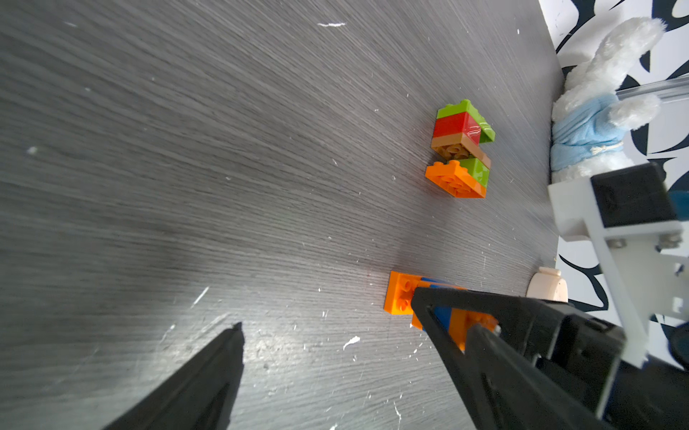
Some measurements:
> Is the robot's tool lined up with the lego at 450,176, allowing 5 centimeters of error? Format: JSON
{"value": false}
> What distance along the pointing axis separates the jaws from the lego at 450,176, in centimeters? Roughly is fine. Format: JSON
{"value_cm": 15}
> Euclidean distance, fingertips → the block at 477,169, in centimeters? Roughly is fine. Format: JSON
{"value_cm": 20}
